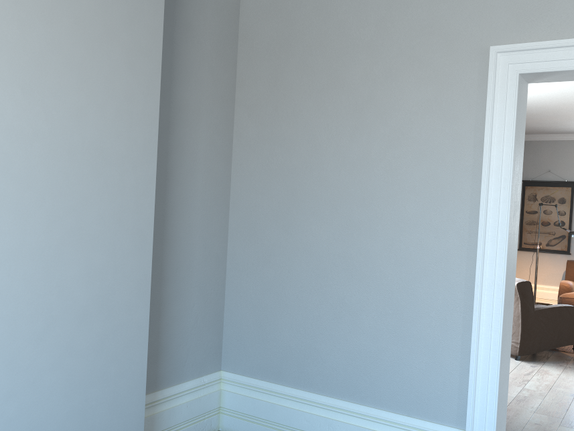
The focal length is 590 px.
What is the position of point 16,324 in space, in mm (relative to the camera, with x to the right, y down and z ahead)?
(-996, 399, 2189)

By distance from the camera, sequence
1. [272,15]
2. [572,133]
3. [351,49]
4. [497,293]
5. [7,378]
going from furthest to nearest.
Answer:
[572,133]
[272,15]
[351,49]
[497,293]
[7,378]

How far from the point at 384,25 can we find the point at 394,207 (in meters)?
0.96

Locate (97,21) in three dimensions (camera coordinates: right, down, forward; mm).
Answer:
(-769, -788, 2424)

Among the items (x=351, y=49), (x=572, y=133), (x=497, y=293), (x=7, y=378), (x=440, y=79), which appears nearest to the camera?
(x=7, y=378)

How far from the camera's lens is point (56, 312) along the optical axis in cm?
233

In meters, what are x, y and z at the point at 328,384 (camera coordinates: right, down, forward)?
(0.23, 0.94, 3.28)

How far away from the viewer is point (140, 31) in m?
2.62

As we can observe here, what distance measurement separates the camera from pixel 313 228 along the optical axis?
3.35m

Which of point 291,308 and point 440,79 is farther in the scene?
point 291,308

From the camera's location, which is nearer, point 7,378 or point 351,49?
point 7,378

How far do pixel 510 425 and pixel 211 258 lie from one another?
2310 millimetres

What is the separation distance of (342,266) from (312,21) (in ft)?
4.57

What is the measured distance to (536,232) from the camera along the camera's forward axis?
849 centimetres

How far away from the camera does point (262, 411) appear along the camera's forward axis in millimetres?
3462

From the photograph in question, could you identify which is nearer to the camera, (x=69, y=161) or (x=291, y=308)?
(x=69, y=161)

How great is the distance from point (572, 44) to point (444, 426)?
1.88m

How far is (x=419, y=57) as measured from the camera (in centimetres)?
303

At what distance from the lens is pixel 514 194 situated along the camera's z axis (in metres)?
2.82

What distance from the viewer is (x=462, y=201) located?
2898 millimetres

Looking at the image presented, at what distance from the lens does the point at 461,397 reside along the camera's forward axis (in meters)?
2.89

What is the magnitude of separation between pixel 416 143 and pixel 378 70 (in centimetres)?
45

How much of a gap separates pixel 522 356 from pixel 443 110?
12.9ft
